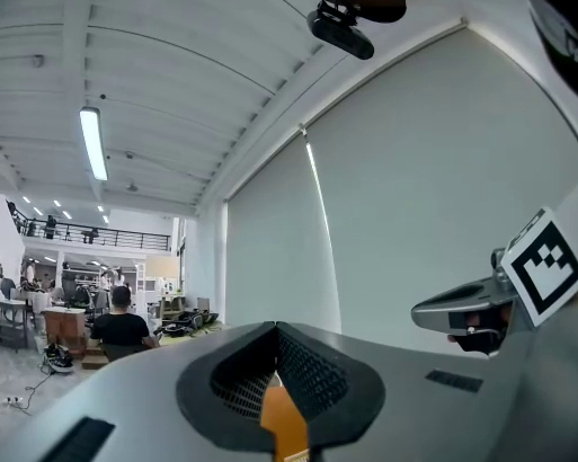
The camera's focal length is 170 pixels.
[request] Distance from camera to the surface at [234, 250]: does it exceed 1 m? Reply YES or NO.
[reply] YES
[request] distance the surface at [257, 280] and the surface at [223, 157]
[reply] around 1.69 m
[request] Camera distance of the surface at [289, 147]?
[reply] around 1.67 m
